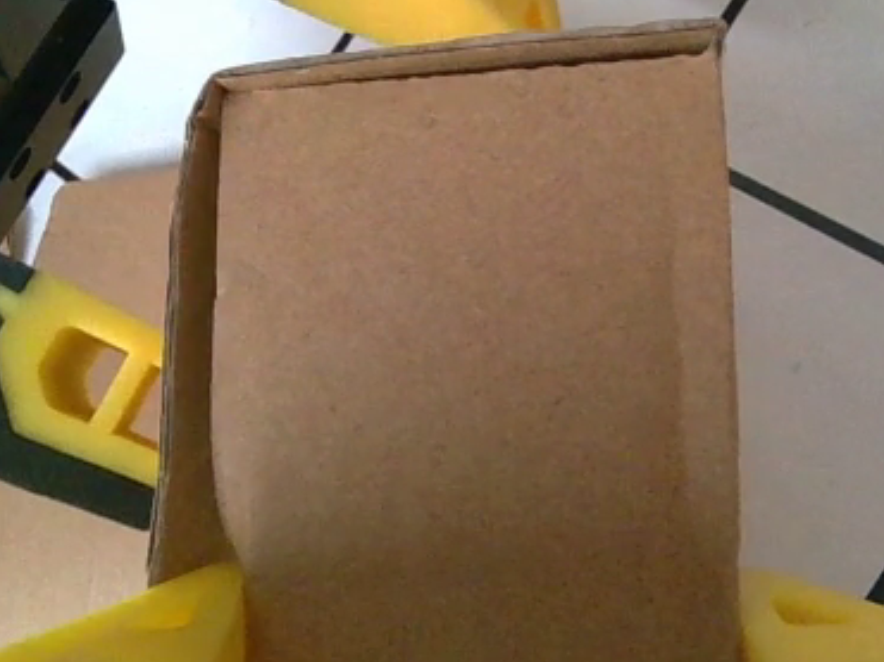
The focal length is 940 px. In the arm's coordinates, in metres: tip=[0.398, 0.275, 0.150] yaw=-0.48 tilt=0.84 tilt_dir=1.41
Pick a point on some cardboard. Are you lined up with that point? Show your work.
Cardboard: at (451, 332)
Where the gripper would land if lowered vertically: (484, 619)
Offset right in the picture: about 0.003 m
Offset up in the picture: about 0.025 m
Picture right, in the arm's axes = (cos(yaw), sin(yaw)) = (cos(-0.48), sin(-0.48)) = (0.887, -0.462)
Picture up, in the arm's axes = (-sin(yaw), cos(yaw)) = (0.462, 0.887)
Move = offset right * picture right + offset up * picture up = 0.003 * (0.887, -0.462) + 0.025 * (0.462, 0.887) = (0.014, 0.021) m
New position = tip + move = (0.398, 0.275) + (0.014, 0.021) = (0.412, 0.296) m
Distance to move = sqrt(0.014^2 + 0.021^2) = 0.025 m
Lined up (within 0.02 m)? 0.025 >= 0.02, so no
